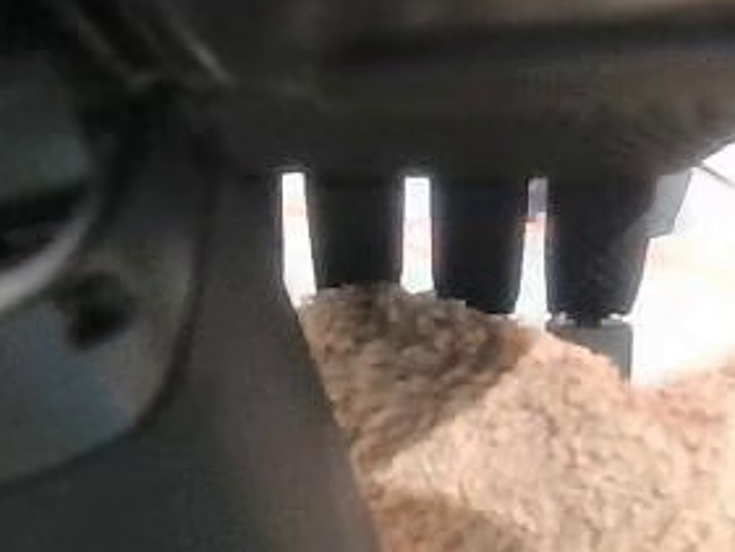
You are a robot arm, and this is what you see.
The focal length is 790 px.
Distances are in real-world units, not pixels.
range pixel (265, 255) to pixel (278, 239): 0.2 in
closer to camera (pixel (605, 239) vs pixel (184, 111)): pixel (184, 111)
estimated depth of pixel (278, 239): 2.7 in
